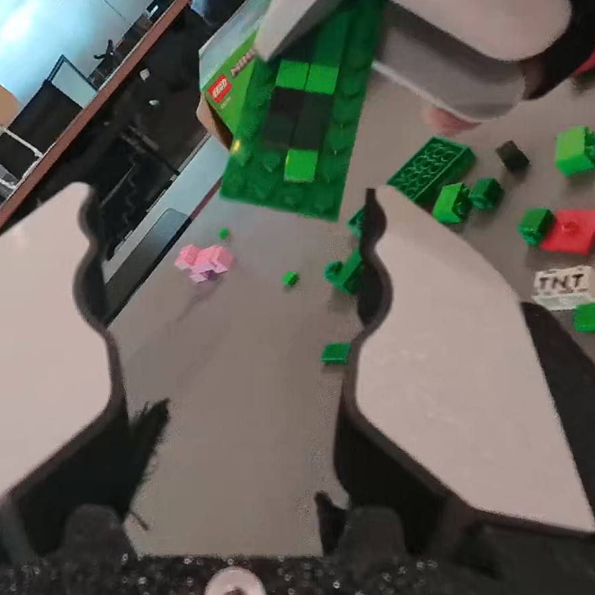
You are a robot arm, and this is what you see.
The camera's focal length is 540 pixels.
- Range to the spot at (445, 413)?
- 0.077 meters.
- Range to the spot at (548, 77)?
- 0.162 meters.
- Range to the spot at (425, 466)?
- 0.071 meters.
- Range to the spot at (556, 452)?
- 0.075 meters.
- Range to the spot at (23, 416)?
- 0.069 meters.
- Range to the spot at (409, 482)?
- 0.071 meters.
